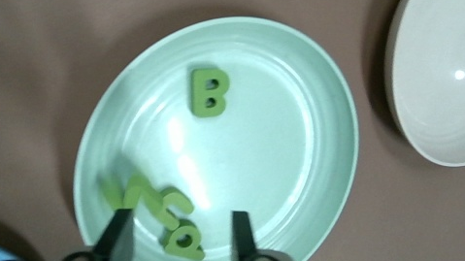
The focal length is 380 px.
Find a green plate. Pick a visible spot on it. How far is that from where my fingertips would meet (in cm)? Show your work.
Where the fingertips would meet: pixel (182, 242), depth ≈ 16.4 cm
Green plate: pixel (319, 154), depth ≈ 28.6 cm
Forward = object depth - fingertip depth = 28.6 - 16.4 = 12.2 cm
Right of the fingertips ≈ 9.7 cm
Down from the fingertips ≈ -2.1 cm
Straight-line distance = sqrt(forward^2 + right^2 + down^2) = sqrt(12.2^2 + 9.7^2 + (-2.1)^2) = 15.7 cm
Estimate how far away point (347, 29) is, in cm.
28.6
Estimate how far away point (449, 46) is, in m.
0.326
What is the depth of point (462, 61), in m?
0.335
